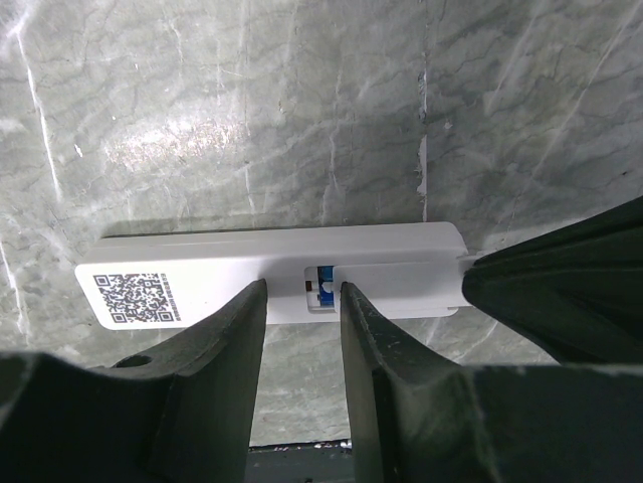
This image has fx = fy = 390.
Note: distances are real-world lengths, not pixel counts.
Based on this photo, what's the distance between point (641, 159) and point (293, 444)? Reply in plain English. Best guess: 9.4 inches.
Which one is closer to the lens, point (74, 131) or point (467, 325), in this image? Reply in plain English. Point (74, 131), I think.
Where along the depth axis is point (293, 444), counting from the camera? Reply in plain English. 10.0 inches from the camera.
Which one's further back, point (488, 28) or point (238, 337)? Reply in plain English. I think point (488, 28).
